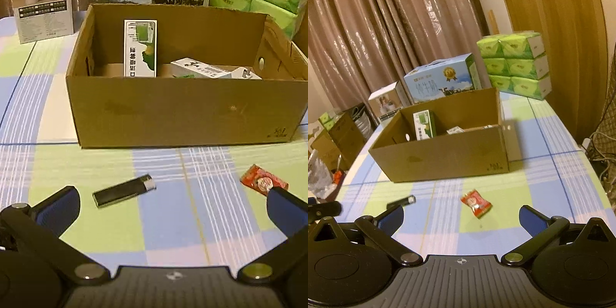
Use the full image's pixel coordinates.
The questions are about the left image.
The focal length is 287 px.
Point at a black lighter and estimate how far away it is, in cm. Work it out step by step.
Location: (123, 189)
Opposite edges: (95, 201), (154, 180)
Size in pixels = √((154 - 95)² + (201 - 180)²) = 63 px
Real size ≈ 8.0 cm
Depth = focal length · real size / size in pixels = 287 · 8.0 / 63 = 36.4 cm
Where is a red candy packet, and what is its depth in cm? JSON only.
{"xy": [263, 179], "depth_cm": 37.5}
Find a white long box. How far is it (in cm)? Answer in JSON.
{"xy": [200, 68], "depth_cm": 47.0}
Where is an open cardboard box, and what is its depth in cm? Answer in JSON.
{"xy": [189, 113], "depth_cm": 36.7}
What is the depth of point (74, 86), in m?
0.315
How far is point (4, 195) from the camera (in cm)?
32.4
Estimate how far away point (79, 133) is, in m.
0.374
